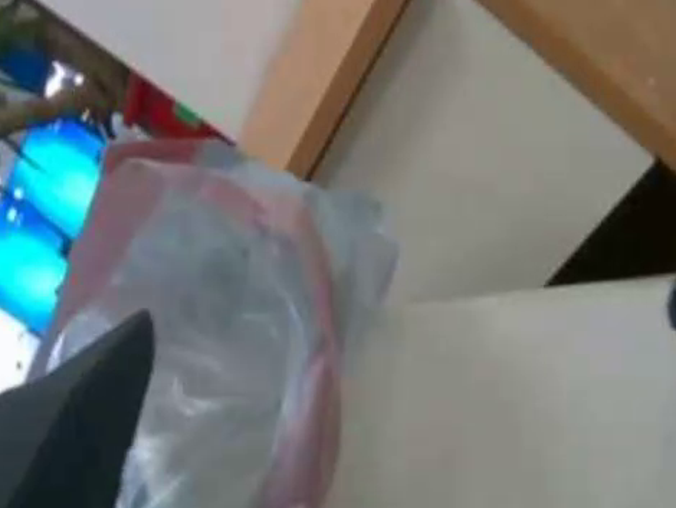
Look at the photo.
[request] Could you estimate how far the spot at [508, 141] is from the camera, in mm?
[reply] 389
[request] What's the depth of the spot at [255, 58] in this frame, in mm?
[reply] 769
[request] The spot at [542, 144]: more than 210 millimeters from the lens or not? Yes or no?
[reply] yes
